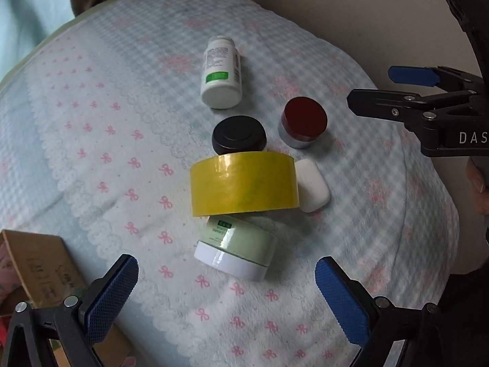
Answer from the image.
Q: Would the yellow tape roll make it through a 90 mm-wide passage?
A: yes
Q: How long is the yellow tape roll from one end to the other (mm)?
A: 84 mm
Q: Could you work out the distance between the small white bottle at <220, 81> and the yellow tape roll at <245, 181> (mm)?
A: 134 mm
